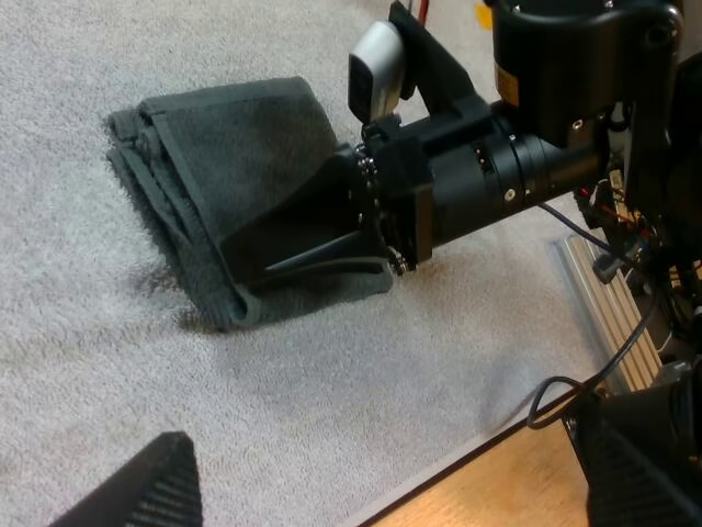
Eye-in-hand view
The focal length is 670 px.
Locate the folded towel and estimate the distance from the camera (metres).
Answer: [221, 187], 0.40m
Say the depth of the surface at [185, 306]. Round it. Reply in plain English.
Answer: Somewhere near 0.37m.
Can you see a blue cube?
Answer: No.
